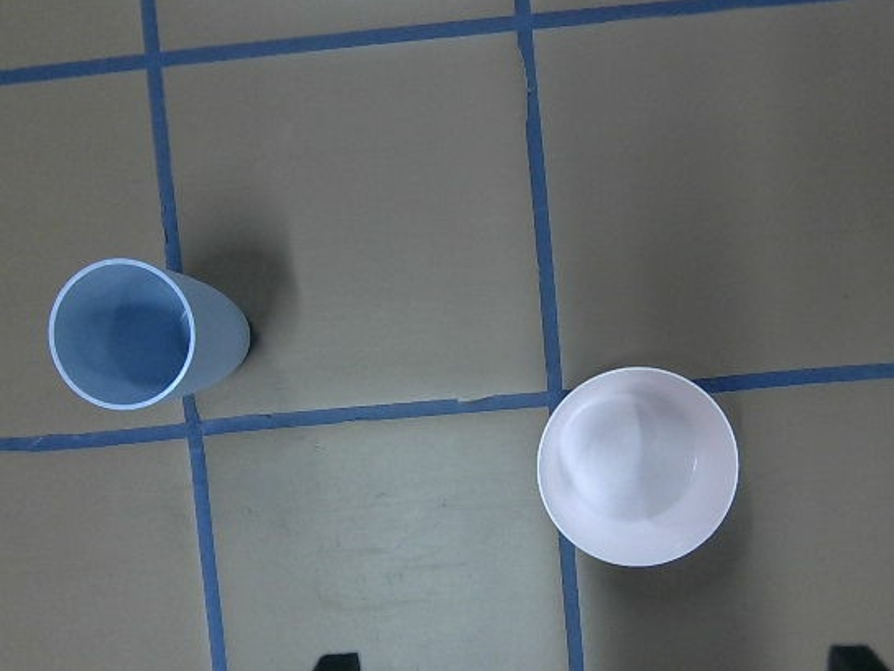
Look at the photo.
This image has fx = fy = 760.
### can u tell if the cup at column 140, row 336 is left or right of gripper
The answer is left.

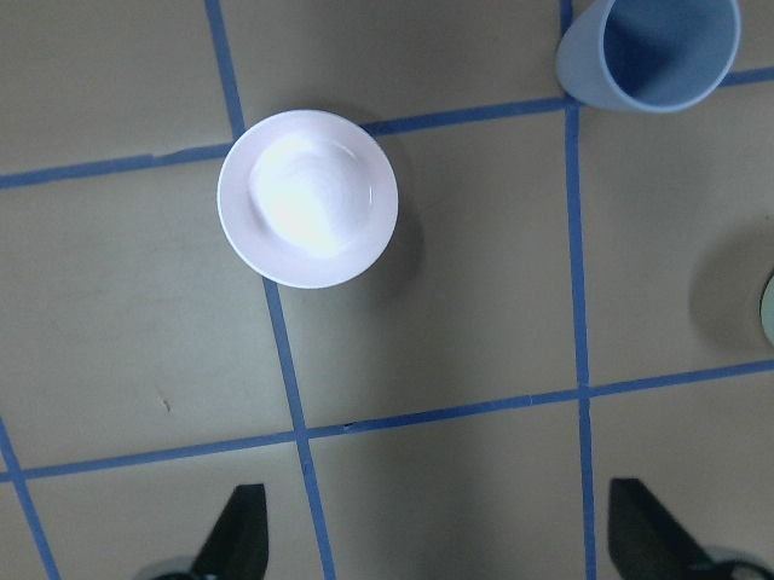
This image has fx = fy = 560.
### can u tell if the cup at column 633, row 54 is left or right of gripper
The answer is right.

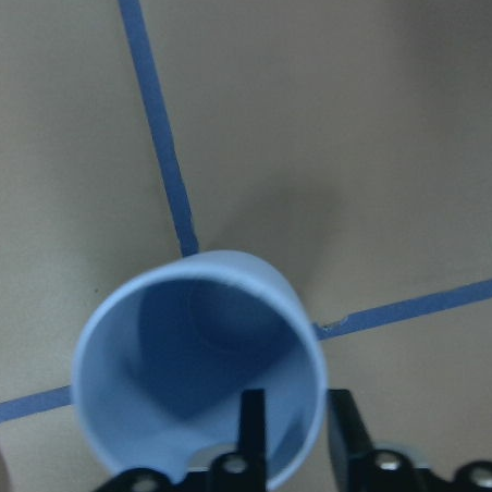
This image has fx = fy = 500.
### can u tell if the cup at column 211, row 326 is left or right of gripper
The answer is left.

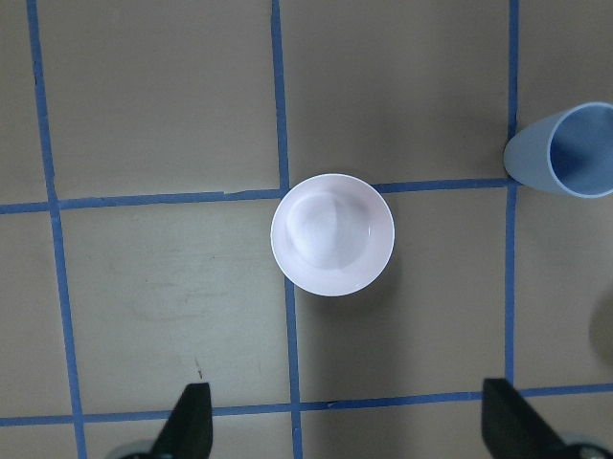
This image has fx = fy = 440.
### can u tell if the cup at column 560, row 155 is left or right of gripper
The answer is right.

